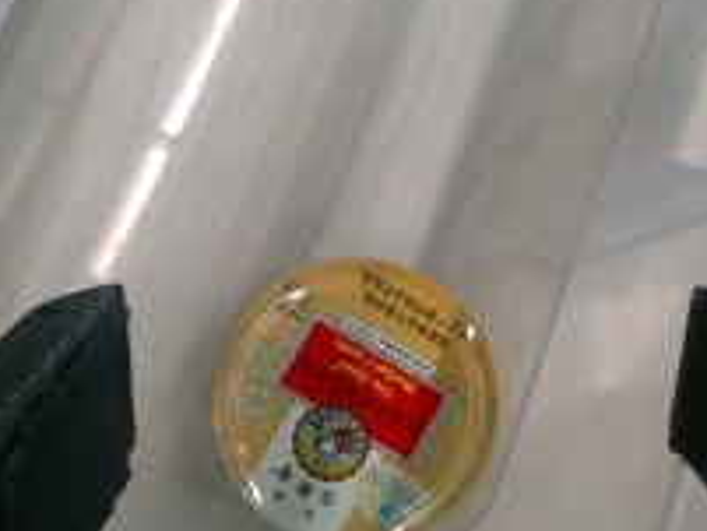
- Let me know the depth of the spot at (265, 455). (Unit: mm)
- 181 mm
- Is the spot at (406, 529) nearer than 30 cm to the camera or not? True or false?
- true
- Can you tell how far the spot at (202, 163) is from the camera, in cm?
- 21.8 cm
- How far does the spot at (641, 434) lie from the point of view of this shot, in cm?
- 21.4 cm
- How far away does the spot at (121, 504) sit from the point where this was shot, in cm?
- 20.2 cm
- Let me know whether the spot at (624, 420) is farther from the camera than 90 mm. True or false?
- true
